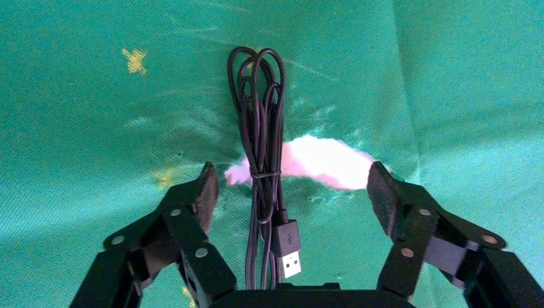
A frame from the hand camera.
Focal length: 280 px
camera range to the point at (63, 22): 147 mm
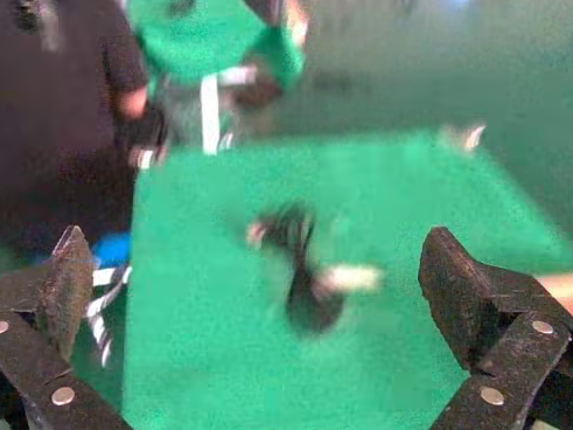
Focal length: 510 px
camera range to the point at (434, 146): 860 mm
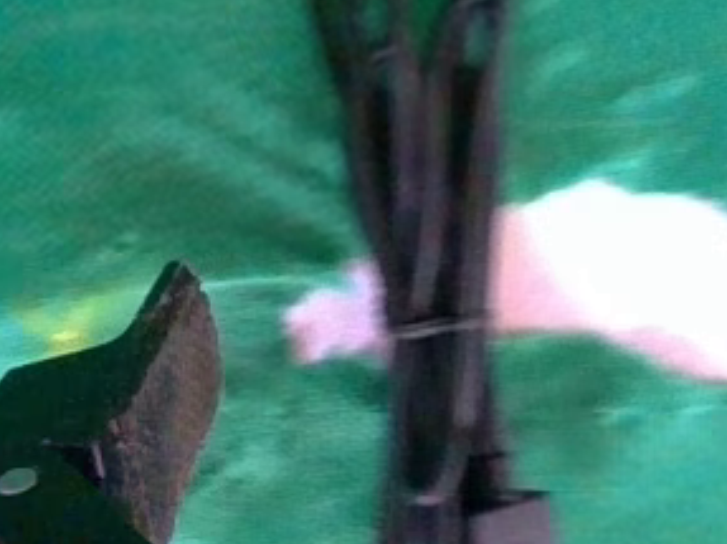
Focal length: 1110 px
camera range to the point at (644, 249): 181 mm
